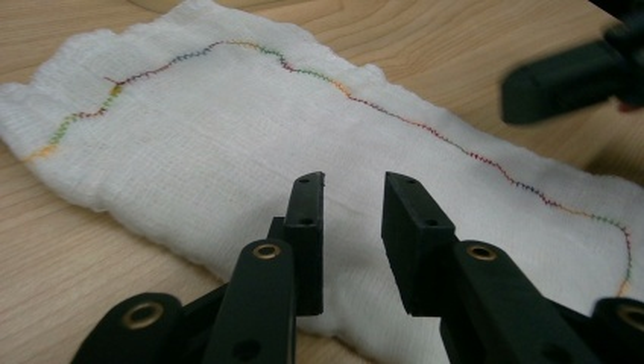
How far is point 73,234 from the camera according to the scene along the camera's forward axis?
11.3 cm

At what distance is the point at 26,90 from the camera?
0.133 metres

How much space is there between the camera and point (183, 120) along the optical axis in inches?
5.66

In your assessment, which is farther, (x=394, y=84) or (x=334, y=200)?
(x=394, y=84)

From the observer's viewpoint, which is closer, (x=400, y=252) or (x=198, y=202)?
(x=400, y=252)

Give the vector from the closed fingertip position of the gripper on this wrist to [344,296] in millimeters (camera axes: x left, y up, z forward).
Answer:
(2, -37, 1)

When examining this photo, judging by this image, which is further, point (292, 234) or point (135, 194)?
point (135, 194)

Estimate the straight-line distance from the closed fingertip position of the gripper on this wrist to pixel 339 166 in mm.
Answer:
41

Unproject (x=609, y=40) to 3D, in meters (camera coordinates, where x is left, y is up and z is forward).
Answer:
(-0.115, 0.057, 0.131)

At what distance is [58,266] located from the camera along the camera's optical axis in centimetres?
10.7

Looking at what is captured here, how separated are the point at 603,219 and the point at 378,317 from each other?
140 mm

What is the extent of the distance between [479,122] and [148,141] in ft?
0.586

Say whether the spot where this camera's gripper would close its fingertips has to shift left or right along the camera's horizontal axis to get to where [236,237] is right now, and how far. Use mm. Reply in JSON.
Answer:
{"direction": "left", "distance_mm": 42}

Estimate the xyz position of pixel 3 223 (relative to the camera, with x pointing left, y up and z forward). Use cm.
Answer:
(10.7, -1.4, 11.0)

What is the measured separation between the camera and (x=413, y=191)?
0.090 metres

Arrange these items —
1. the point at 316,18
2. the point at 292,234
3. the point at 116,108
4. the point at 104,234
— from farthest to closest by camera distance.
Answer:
the point at 316,18
the point at 116,108
the point at 104,234
the point at 292,234

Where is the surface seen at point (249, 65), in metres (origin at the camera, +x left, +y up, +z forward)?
(0.038, 0.062, 0.174)

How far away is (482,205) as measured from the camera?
6.28 inches

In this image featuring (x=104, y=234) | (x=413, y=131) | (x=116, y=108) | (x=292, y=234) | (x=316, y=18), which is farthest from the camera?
(x=316, y=18)

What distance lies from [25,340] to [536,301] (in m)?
0.131

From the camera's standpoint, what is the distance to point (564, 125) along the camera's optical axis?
22.8 cm

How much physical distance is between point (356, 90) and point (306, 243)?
131mm

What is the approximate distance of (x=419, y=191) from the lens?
9.0cm

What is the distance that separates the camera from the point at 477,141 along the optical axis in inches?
7.32

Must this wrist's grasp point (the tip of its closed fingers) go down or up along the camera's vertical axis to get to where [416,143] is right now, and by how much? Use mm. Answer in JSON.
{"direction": "up", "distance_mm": 22}

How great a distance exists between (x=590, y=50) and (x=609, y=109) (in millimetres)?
171

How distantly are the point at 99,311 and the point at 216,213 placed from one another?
4.7 centimetres
